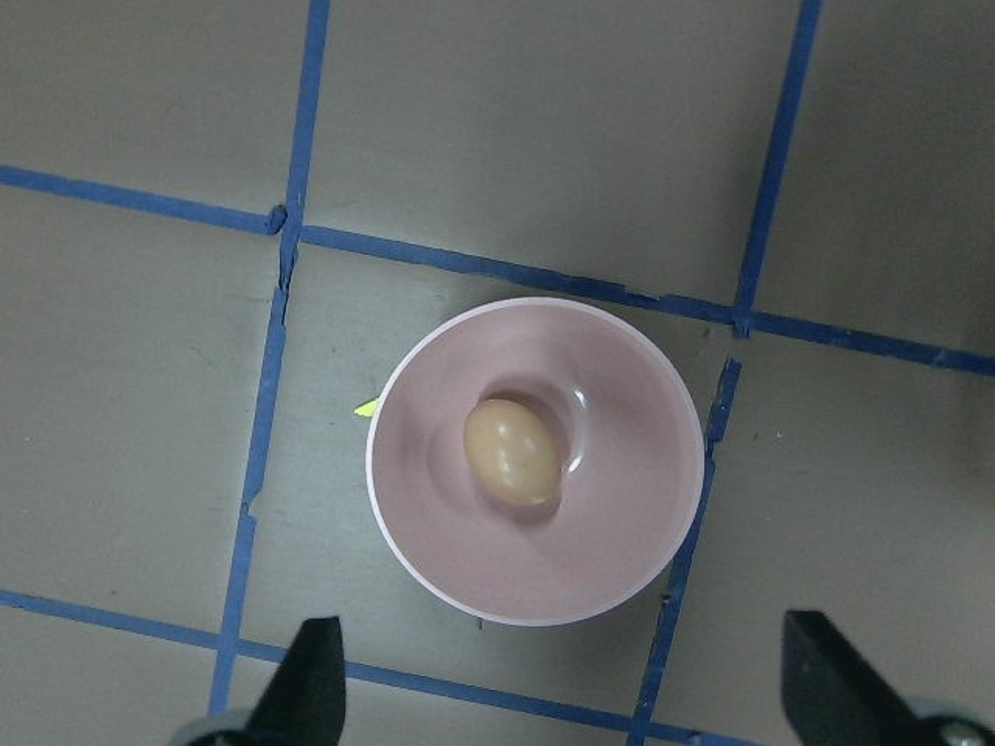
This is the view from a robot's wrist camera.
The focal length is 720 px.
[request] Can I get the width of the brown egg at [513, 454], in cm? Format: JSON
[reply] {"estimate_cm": 4}
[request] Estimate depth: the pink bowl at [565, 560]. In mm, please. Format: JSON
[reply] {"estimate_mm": 361}
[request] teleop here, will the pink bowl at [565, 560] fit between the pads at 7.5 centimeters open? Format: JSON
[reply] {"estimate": false}
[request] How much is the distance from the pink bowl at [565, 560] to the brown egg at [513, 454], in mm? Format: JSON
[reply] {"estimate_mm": 61}
